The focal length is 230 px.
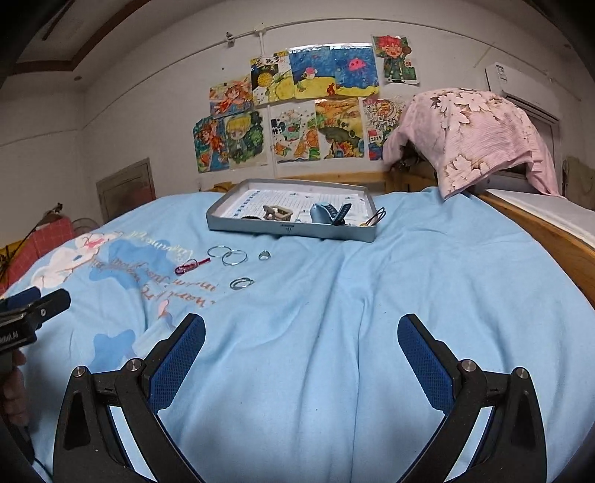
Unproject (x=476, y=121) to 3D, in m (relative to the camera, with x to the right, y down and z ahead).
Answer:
(0.463, -0.341, 0.390)

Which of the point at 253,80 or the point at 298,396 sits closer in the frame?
the point at 298,396

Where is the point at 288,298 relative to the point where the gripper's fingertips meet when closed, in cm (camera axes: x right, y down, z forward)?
(-1.3, 1.6, 12.1)

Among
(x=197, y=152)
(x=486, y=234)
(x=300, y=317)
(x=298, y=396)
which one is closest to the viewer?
(x=298, y=396)

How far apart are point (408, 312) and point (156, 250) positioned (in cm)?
44.2

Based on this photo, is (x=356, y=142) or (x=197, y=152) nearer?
(x=356, y=142)

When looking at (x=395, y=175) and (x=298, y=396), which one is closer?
(x=298, y=396)

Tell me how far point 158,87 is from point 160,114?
0.828ft

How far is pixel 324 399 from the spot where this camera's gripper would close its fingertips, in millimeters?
77

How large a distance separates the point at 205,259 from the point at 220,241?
6.7cm

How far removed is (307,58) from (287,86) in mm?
223

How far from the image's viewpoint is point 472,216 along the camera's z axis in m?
0.323

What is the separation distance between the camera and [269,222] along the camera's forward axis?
0.430m

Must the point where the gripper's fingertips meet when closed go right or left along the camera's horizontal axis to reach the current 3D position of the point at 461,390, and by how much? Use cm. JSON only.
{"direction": "right", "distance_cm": 5.3}

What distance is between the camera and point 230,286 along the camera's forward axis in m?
0.293

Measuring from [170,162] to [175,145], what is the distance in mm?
132

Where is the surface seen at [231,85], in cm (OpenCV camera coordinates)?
(-42.9, -105.0, 112.0)

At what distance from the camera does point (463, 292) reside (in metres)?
0.181

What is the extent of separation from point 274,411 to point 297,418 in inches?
0.66

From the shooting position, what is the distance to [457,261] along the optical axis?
223 mm

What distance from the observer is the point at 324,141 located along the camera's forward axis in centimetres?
119.8

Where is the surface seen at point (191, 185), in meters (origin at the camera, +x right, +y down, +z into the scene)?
(-0.756, -0.460, 1.437)

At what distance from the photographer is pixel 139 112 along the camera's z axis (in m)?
1.252

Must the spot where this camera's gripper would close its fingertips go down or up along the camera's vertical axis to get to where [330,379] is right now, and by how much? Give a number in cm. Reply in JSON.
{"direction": "down", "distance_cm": 6.4}

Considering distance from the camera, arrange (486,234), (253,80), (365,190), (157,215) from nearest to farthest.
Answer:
1. (486,234)
2. (157,215)
3. (365,190)
4. (253,80)

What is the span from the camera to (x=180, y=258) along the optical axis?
38.6 cm

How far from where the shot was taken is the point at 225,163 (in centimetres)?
134.0
